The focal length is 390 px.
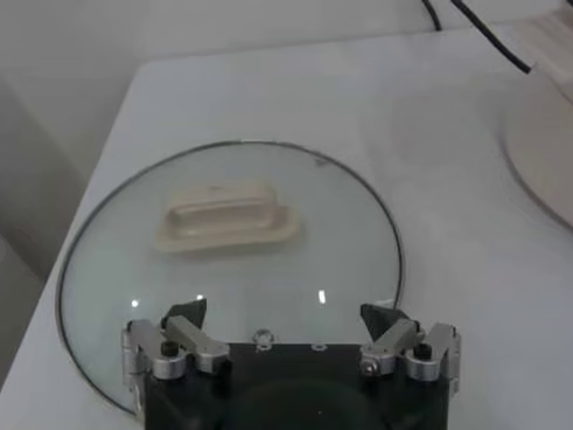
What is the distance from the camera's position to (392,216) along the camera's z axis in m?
0.338

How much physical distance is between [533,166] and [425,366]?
0.266 m

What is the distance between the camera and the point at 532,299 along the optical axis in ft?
0.939

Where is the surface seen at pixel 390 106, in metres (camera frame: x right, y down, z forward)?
(0.120, -0.125, 0.453)

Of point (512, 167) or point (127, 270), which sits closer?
point (127, 270)

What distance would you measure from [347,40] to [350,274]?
1.331 feet

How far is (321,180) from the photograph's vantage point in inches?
14.53

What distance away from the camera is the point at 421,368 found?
0.485ft

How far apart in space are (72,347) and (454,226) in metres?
0.316

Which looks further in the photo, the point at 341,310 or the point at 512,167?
the point at 512,167

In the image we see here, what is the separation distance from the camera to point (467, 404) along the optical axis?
0.795 ft

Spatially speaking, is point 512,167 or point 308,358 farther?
point 512,167

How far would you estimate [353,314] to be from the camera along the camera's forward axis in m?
0.281

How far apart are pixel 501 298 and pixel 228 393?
23.4cm

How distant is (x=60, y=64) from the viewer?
0.556m

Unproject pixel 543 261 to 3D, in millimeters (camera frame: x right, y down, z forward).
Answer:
(198, 36, 306)

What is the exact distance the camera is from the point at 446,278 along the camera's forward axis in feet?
0.987

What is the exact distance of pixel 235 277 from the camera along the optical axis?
303mm

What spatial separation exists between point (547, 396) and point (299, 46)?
19.90 inches

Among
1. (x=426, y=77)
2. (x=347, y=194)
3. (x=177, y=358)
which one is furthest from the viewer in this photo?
(x=426, y=77)

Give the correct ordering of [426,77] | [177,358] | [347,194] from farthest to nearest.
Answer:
[426,77] > [347,194] > [177,358]

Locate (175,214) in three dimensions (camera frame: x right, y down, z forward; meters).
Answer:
(-0.083, 0.000, 0.283)

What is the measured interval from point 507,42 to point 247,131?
38.7 centimetres
